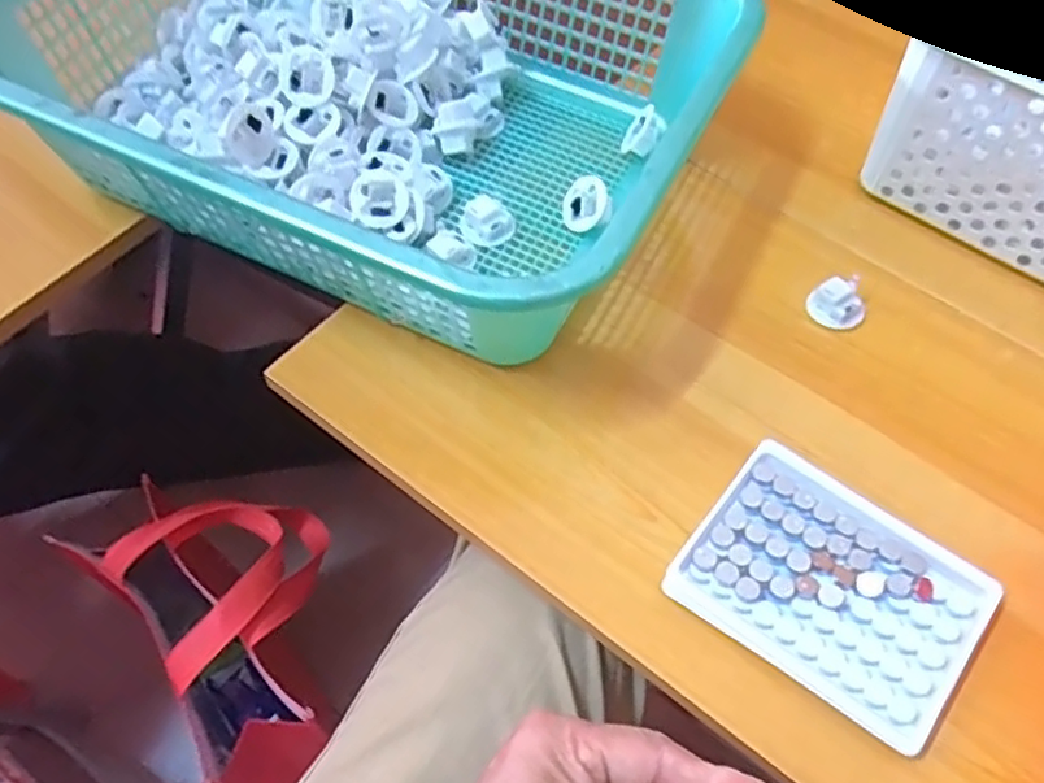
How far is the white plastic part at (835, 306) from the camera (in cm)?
46.5
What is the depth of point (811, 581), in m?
0.371
